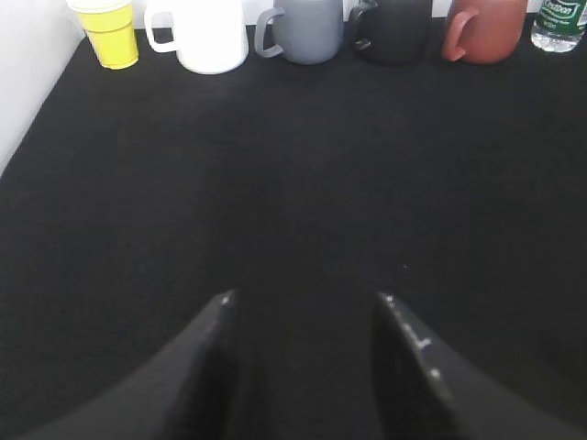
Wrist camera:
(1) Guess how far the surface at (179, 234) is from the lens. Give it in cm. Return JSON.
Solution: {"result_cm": 37.1}
